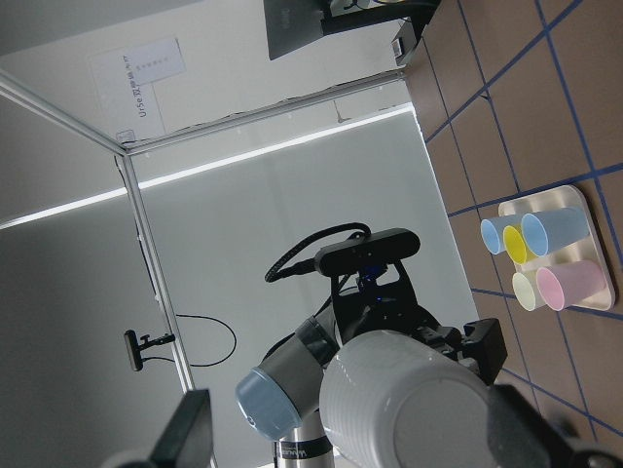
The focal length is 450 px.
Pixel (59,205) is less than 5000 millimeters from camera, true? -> yes
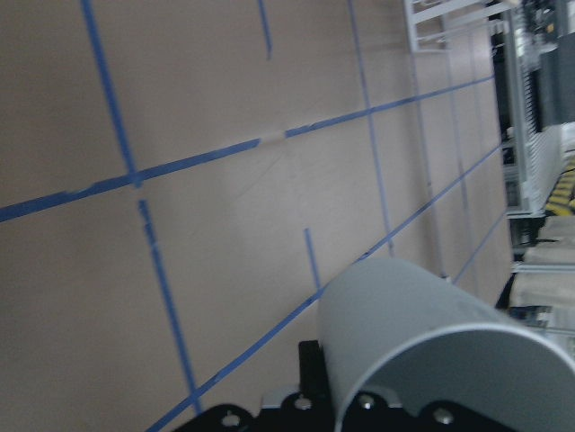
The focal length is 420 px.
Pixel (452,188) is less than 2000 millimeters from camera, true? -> yes
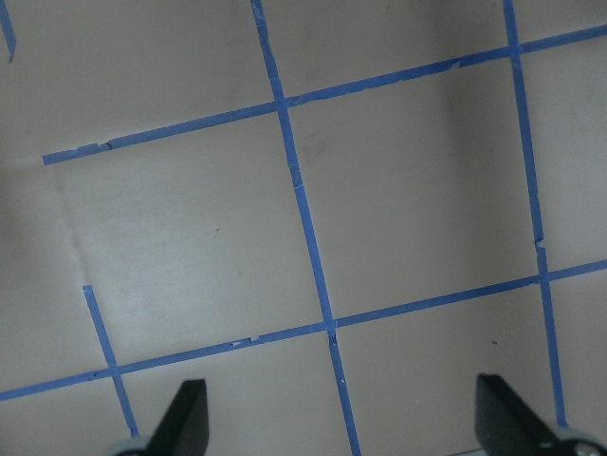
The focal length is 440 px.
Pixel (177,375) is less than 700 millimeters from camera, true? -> yes
